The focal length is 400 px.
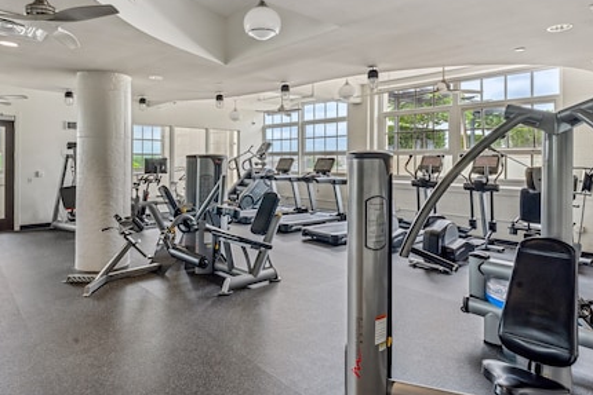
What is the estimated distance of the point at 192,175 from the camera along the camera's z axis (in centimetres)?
560

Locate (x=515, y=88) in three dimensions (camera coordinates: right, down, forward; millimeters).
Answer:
(3847, -1965, 7311)

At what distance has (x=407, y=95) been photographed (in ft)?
29.1

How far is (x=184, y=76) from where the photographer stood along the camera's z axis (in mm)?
5468

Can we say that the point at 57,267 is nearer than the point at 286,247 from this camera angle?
Yes

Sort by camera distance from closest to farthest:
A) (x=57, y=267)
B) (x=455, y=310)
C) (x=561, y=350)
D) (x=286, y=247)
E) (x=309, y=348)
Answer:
(x=561, y=350) < (x=309, y=348) < (x=455, y=310) < (x=57, y=267) < (x=286, y=247)

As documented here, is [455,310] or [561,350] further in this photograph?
[455,310]

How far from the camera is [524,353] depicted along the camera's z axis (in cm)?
184

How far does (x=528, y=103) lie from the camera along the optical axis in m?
7.12

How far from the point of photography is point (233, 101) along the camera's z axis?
35.5ft

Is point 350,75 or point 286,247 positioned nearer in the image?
point 350,75

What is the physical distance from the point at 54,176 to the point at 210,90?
4083 mm

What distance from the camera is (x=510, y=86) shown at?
7.36m

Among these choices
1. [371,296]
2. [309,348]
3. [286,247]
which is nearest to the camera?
[371,296]

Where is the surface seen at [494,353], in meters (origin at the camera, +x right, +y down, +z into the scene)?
(1.46, 1.14, 3.24)

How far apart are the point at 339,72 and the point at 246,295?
3.21m

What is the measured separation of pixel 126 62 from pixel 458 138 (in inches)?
248

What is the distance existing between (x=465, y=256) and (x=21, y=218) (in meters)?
8.07

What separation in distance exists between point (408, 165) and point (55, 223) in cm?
740

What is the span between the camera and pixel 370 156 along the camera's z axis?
7.33 feet

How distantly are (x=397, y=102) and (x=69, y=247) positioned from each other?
7.22m

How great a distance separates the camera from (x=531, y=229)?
6407 mm

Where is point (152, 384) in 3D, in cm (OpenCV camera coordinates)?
(-94, 120, 264)
